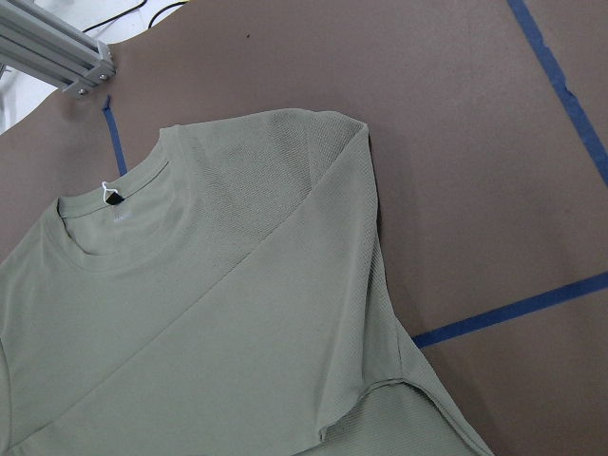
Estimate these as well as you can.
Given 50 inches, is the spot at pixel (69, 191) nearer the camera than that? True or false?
True.
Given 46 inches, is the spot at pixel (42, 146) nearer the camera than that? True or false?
True.
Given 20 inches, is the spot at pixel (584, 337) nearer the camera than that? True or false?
True.
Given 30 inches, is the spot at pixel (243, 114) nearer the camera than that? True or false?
True.
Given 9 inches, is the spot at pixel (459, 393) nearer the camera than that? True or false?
False.
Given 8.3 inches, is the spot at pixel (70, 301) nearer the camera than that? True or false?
False.
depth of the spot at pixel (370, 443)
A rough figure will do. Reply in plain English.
13 inches or so.
